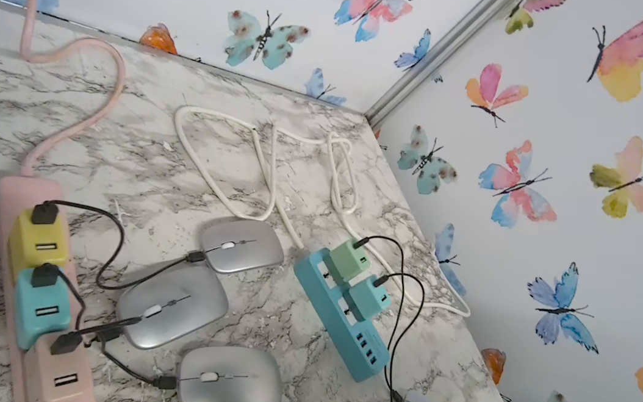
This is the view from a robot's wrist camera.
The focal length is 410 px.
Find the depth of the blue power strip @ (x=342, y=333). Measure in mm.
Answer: 504 millimetres
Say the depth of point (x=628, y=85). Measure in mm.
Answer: 688 millimetres
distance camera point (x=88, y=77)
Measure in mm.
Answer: 457 millimetres
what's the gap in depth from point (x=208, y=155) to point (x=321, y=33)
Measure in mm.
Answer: 183 millimetres
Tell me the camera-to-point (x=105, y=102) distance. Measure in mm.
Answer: 457 millimetres
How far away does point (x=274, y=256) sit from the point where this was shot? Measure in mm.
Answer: 501 millimetres
